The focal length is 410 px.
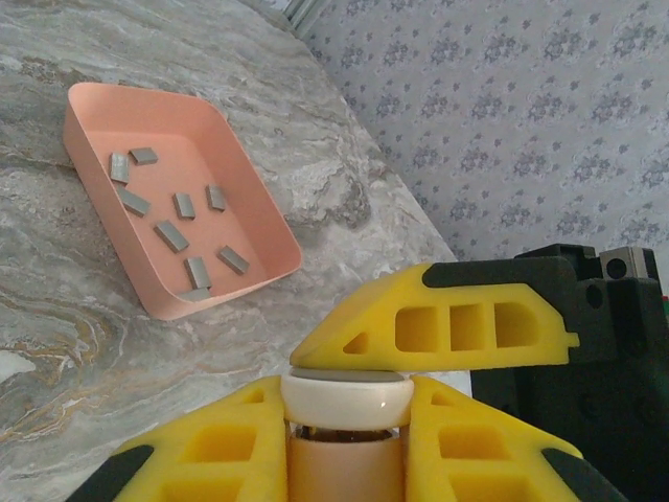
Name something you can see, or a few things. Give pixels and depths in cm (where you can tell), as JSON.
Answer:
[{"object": "salmon tray", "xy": [210, 298]}, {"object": "stapler", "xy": [344, 464], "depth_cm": 6.1}]

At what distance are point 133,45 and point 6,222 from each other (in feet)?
0.814

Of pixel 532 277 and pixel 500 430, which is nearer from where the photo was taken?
pixel 500 430

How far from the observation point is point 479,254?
2.342ft

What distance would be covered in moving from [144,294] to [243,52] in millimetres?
411

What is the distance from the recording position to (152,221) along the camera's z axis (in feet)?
1.035

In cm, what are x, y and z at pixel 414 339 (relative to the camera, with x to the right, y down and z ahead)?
(1.8, 2.1, 10.0)

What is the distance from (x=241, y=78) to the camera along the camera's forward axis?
0.514m

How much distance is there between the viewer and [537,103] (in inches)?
24.14

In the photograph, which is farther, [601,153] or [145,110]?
[601,153]

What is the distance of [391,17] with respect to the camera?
69.2 cm

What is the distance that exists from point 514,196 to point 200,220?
0.514 meters

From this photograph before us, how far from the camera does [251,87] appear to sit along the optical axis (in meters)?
0.519

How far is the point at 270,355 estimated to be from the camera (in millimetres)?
327

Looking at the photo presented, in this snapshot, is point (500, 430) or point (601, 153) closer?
point (500, 430)

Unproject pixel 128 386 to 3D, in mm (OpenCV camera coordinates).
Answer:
(-128, 81, 245)

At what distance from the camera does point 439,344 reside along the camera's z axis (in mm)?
95

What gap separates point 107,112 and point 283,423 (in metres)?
0.327
